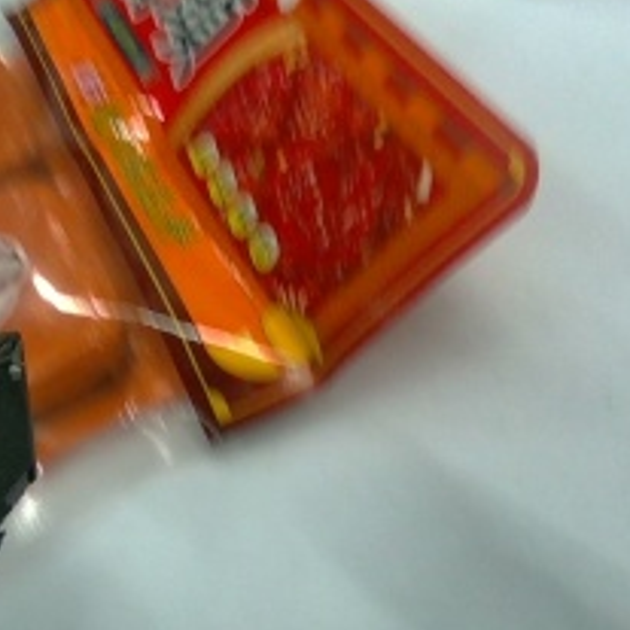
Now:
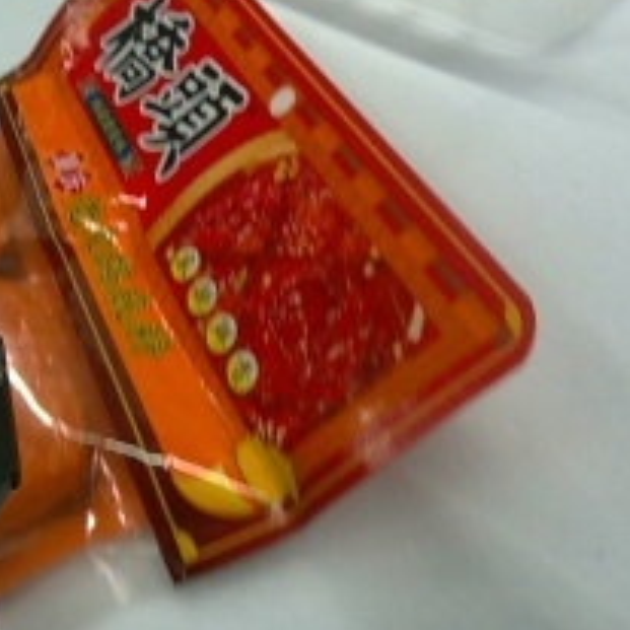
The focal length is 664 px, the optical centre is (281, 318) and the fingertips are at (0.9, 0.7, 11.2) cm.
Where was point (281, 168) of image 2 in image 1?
[292, 60]
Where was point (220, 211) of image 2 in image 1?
[236, 108]
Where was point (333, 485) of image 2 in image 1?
[354, 342]
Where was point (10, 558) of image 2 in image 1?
[58, 427]
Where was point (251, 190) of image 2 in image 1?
[264, 84]
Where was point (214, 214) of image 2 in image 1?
[231, 111]
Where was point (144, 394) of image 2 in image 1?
[175, 278]
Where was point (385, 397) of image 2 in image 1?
[398, 256]
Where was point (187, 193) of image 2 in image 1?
[204, 94]
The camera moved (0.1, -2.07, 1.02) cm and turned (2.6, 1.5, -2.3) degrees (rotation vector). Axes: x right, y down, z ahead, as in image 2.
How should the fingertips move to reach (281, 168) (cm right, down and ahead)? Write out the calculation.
Same point in image 1: (292, 60)
Lens distortion: small
With the camera's turn undone = (292, 60) rotated by (-2.6, -1.5, 2.3) degrees = (284, 94)
Disparity in y = 94 − 168 = -74 px
Pixels from centre = 94 − 318 = -224 px
Depth = (focal length × move down − pixels from centre × move ahead) / disparity = (664 × (-2.07) − (-224) × 1.02) / (-74) = (-1374.48 − (-228.48)) / (-74) = -1146 / (-74) = 15.5 cm
Right of the camera = (x − centre x) × depth / focal length = (281 − 281) × 15.5 / 664 = 0.0 cm
Down from the camera = (y − centre y) × depth / focal length = (168 − 318) × 15.5 / 664 = -3.5 cm
Offset = (right, down, depth) − fingertips = (0.0, -3.5, 15.5) − (0.9, 0.7, 11.2) = (-0.9, -4.2, 4.3) cm
Would closing now pinch that exact spot? no
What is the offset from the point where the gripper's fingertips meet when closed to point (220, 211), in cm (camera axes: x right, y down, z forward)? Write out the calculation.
Same point in image 1: (236, 108)
Lens distortion: small
With the camera's turn undone = (236, 108) rotated by (-2.6, -1.5, 2.3) degrees = (227, 138)
Disparity in y = 138 − 211 = -73 px
Pixels from centre = 138 − 318 = -180 px
Depth = (focal length × move down − pixels from centre × move ahead) / disparity = (664 × (-2.07) − (-180) × 1.02) / (-73) = (-1374.48 − (-183.6)) / (-73) = -1190.88 / (-73) = 16.3 cm
Right of the camera = (x − centre x) × depth / focal length = (220 − 281) × 16.3 / 664 = -1.5 cm
Down from the camera = (y − centre y) × depth / focal length = (211 − 318) × 16.3 / 664 = -2.6 cm
Offset = (right, down, depth) − fingertips = (-1.5, -2.6, 16.3) − (0.9, 0.7, 11.2) = (-2.4, -3.3, 5.1) cm
Would closing now pinch that exact spot? no
